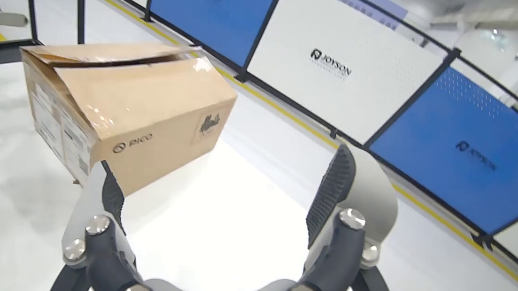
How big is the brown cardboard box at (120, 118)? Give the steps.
True size ≈ 35.9 cm
Edge pixels: (34, 121), (227, 116)
Size in pixels = √((227 - 34)² + (121 - 116)²) = 193 px
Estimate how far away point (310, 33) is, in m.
2.129
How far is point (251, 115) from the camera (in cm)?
200.9
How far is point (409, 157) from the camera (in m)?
2.146
